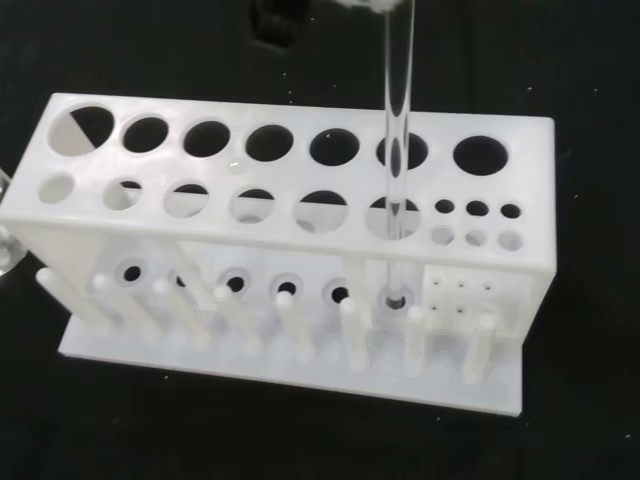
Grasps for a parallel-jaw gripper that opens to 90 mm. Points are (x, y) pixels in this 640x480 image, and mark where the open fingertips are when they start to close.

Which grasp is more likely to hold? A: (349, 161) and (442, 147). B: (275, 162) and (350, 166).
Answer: A

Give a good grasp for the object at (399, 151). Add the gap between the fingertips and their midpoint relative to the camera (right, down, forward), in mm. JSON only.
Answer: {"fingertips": [[359, 148], [437, 146]], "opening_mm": 31, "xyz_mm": [31, -38, 247]}

